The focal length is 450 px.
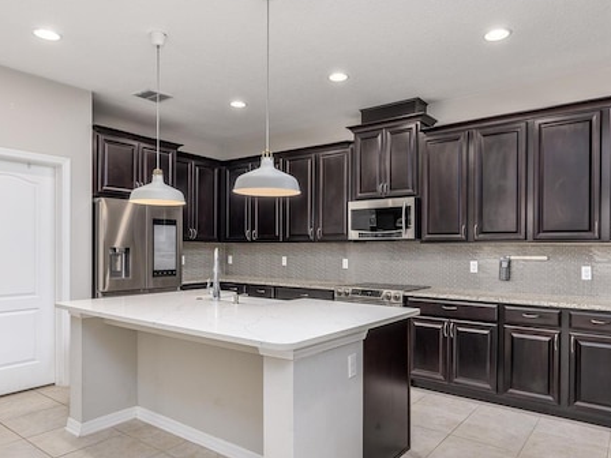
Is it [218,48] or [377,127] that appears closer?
[218,48]

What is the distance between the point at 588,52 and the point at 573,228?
1311 millimetres

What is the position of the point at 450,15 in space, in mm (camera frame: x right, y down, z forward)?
(917, -1339, 2866)

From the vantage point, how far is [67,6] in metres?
2.82

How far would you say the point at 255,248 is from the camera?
6.29 metres

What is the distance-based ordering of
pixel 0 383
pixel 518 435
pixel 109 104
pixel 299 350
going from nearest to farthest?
1. pixel 299 350
2. pixel 518 435
3. pixel 0 383
4. pixel 109 104

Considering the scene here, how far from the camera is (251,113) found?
5.09m

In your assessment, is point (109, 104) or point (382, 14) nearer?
point (382, 14)

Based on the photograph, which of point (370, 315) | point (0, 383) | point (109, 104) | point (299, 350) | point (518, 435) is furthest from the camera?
point (109, 104)

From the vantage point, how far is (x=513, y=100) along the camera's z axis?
4.14 meters

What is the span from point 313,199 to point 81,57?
2642 millimetres

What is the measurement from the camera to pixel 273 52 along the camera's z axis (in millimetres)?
3446

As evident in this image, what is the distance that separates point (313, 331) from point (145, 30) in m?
2.38

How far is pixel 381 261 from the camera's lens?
5.00 meters

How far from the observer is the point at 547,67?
3.64 metres

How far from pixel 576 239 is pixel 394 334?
6.16ft

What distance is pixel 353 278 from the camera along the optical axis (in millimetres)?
5226

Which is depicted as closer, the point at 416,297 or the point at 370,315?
the point at 370,315

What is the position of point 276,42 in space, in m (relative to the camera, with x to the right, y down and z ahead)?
(-0.21, -1.33, 3.28)

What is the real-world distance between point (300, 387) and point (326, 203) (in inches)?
130

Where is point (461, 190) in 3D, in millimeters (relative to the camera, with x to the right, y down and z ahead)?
(1430, -351, 4090)

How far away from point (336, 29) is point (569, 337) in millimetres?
2795

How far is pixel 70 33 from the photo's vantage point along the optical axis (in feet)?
10.4
